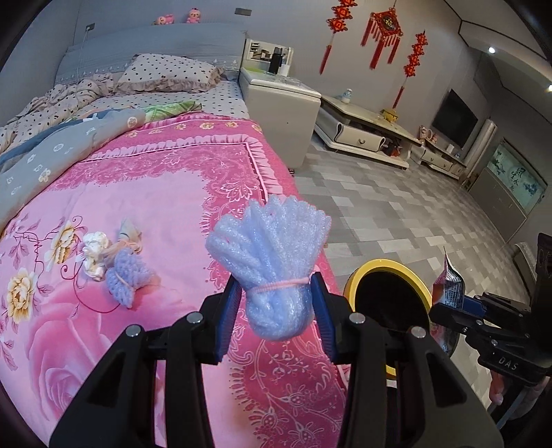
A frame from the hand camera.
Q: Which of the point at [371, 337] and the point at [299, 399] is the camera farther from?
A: the point at [299, 399]
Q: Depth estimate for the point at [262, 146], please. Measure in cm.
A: about 57.0 centimeters
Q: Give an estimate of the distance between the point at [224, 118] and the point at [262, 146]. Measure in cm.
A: about 23.8 centimeters
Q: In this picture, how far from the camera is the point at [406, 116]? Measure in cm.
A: about 249.8 centimeters
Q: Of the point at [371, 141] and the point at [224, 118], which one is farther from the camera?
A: the point at [371, 141]
